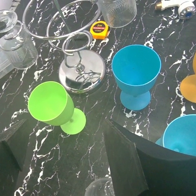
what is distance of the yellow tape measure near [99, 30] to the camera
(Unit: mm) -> 558 mm.
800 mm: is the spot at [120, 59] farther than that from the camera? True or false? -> False.
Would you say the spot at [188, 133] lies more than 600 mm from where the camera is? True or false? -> False.
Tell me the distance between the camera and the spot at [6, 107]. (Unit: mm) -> 539 mm.
